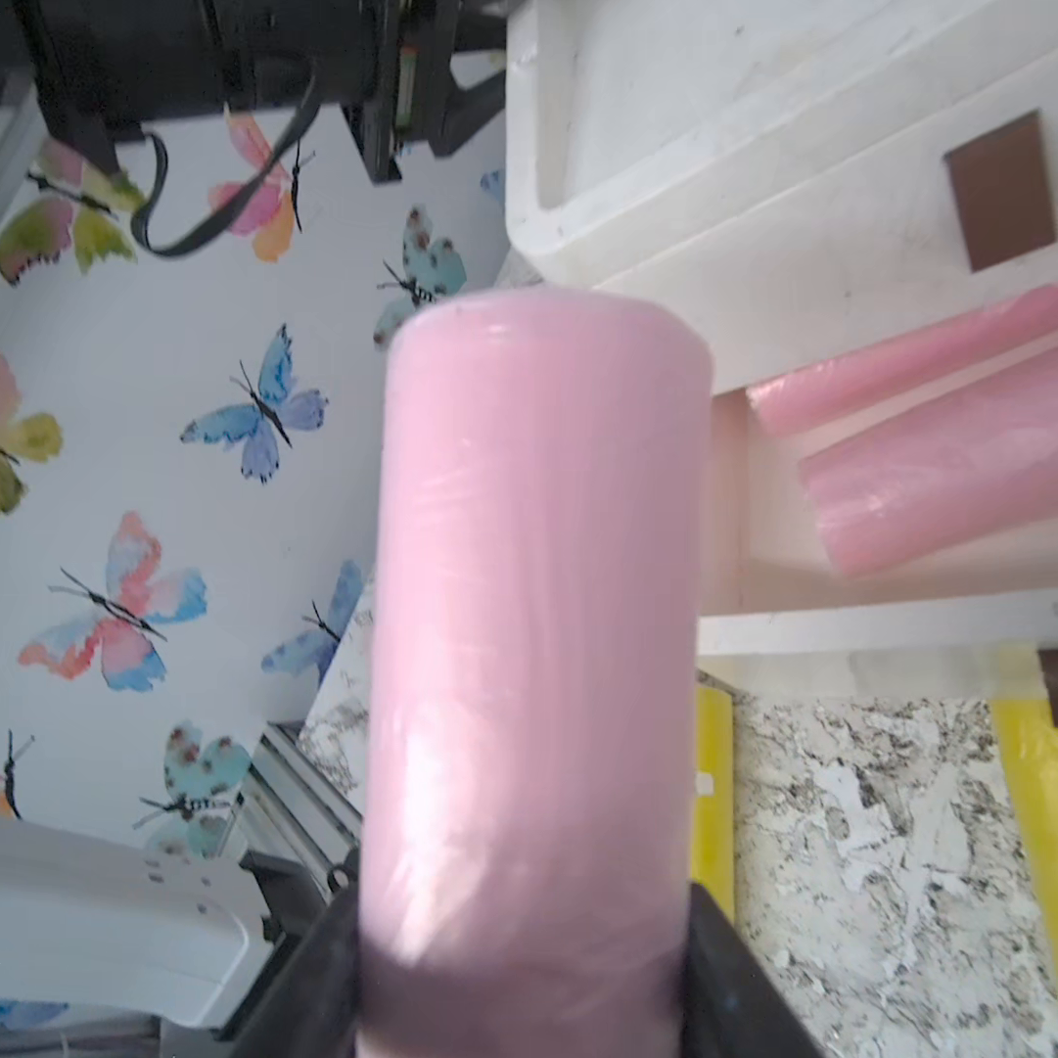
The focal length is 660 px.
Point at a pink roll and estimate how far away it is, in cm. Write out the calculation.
Location: (546, 390)
Opposite edges: (371, 711), (692, 725)
Size in the image = √((692 − 371)² + (725 − 711)²) = 321 px
Actual size ≈ 4.1 cm
Distance = focal length × actual size / size in the image = 660 × 4.1 / 321 = 8.4 cm
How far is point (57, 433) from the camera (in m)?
0.533
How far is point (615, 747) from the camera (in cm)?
7.8
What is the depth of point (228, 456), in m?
0.624
